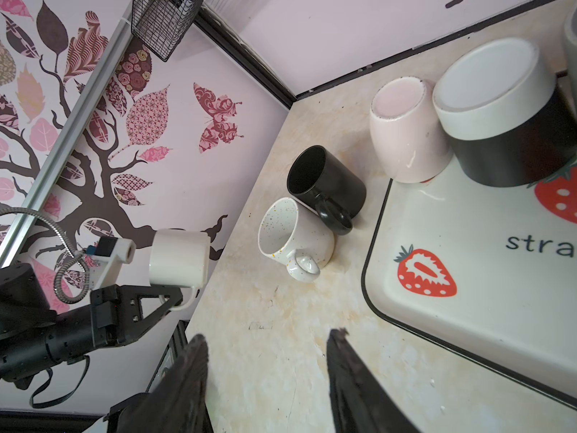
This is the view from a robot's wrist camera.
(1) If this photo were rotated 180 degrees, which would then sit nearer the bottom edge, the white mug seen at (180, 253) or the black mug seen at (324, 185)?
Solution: the black mug
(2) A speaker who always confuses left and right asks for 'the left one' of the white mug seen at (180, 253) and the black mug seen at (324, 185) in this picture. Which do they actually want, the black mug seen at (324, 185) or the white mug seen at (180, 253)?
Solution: the black mug
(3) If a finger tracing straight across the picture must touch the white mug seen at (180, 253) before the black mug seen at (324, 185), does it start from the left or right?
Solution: left
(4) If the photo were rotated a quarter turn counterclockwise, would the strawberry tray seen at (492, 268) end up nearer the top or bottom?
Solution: top
